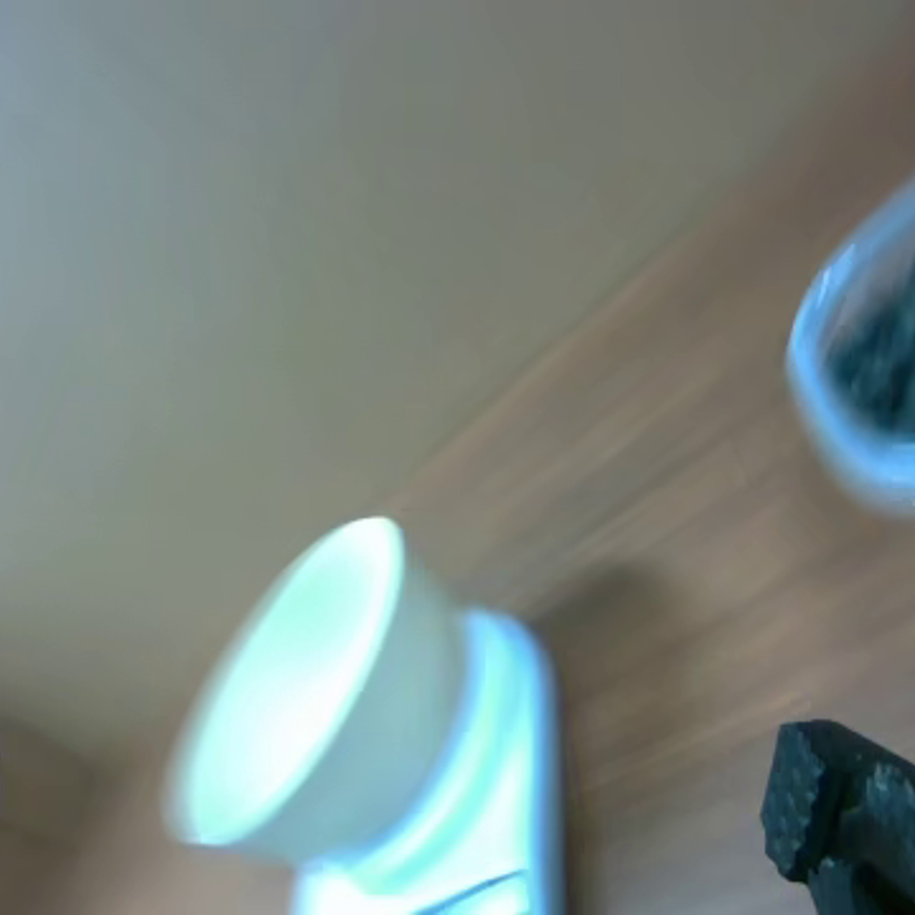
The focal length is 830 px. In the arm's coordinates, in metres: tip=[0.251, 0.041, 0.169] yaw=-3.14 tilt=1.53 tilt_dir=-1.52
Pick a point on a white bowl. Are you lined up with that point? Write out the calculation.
White bowl: at (349, 725)
Spot straight below the gripper: below the picture
Offset right in the picture ~ -0.134 m
Offset up in the picture ~ 0.159 m
Picture right, in the arm's axes = (cos(yaw), sin(yaw)) = (cos(-3.14), sin(-3.14)) = (-1.000, -0.002)
Picture up, in the arm's axes = (-sin(yaw), cos(yaw)) = (0.002, -1.000)
Move = offset right * picture right + offset up * picture up = -0.134 * (-1.000, -0.002) + 0.159 * (0.002, -1.000) = (0.134, -0.159) m
Goal = tip + move = (0.251, 0.041) + (0.134, -0.159) = (0.385, -0.118) m
Length of the move = sqrt(0.134**2 + (-0.159)**2) = 0.208 m
Lined up (within 0.02 m)? 0.208 >= 0.02, so no
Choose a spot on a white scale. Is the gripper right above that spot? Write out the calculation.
White scale: at (468, 855)
Spot straight below the gripper: below the picture
Offset right in the picture ~ -0.145 m
Offset up in the picture ~ 0.145 m
Picture right, in the arm's axes = (cos(yaw), sin(yaw)) = (cos(-3.14), sin(-3.14)) = (-1.000, -0.002)
Picture up, in the arm's axes = (-sin(yaw), cos(yaw)) = (0.002, -1.000)
Move = offset right * picture right + offset up * picture up = -0.145 * (-1.000, -0.002) + 0.145 * (0.002, -1.000) = (0.145, -0.145) m
Goal = tip + move = (0.251, 0.041) + (0.145, -0.145) = (0.396, -0.104) m
Length of the move = sqrt(0.145**2 + (-0.145)**2) = 0.205 m
Lined up (within 0.02 m)? 0.205 >= 0.02, so no
